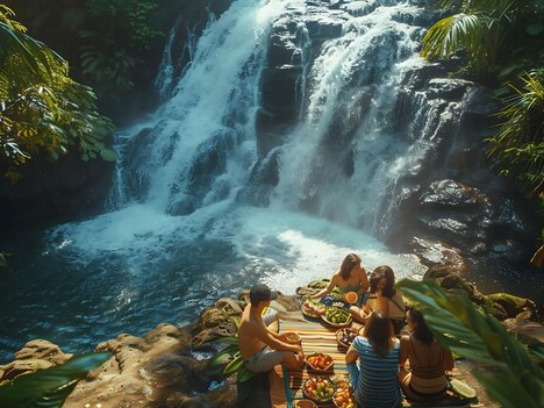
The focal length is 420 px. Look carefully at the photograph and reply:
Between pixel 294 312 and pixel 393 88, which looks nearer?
pixel 294 312

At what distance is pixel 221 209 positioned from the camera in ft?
46.5

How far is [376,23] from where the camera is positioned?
16019 millimetres

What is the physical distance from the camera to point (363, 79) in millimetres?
14393

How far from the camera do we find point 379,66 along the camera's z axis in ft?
47.1

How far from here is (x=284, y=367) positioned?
4351 millimetres

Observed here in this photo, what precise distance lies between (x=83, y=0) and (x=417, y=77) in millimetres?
13048

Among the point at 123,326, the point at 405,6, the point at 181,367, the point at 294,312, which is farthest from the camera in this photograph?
the point at 405,6

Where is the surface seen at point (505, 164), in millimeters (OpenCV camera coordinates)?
(5674, -962, 10318)

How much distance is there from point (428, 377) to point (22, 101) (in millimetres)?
5535

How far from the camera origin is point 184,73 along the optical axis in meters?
18.2

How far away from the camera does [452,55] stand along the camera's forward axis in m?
13.1

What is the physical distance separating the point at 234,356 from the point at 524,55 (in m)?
10.5

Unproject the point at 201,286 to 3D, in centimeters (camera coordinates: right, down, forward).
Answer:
(-168, 197, 996)

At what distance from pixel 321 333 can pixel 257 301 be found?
1.56 m

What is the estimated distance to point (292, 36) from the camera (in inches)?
655

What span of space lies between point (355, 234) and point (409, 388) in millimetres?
8704

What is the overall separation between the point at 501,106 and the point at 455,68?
2547 millimetres

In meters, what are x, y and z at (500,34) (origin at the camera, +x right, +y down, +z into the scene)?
(5.85, -4.35, 10.85)

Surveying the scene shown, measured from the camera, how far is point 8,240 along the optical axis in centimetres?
1229

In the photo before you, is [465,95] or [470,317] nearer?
[470,317]

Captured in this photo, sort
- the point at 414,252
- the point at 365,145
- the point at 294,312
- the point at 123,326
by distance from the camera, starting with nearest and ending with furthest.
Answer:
the point at 294,312 → the point at 123,326 → the point at 414,252 → the point at 365,145
